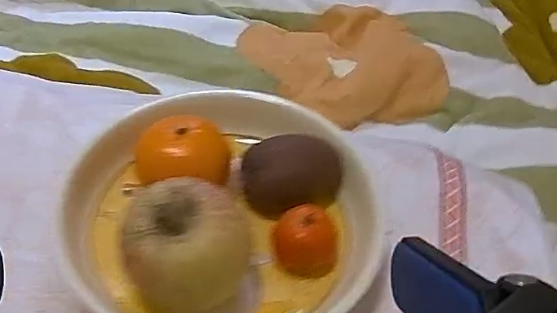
- The brown kiwi doesn't move. Which way, right or left, does the large yellowish apple need to travel in the image to reach it?
A) right B) left
- A) right
- The big orange at (181, 148) is the destination. Which way should the small orange at (307, 240) be pushed: left or right?
A) left B) right
- A) left
- Is the large yellowish apple too broad to fit between fingers with a 20 cm opening?
A) No B) Yes
- A) No
- The large yellowish apple remains still. In the picture, must the big orange at (181, 148) travel down or up to get to it?
A) up B) down
- B) down
- Ignoring left and right, is the brown kiwi up or down from the large yellowish apple in the picture?
A) up B) down
- A) up
- Looking at the gripper camera image, is the small orange at (307, 240) wider than 2 cm?
A) Yes B) No
- A) Yes
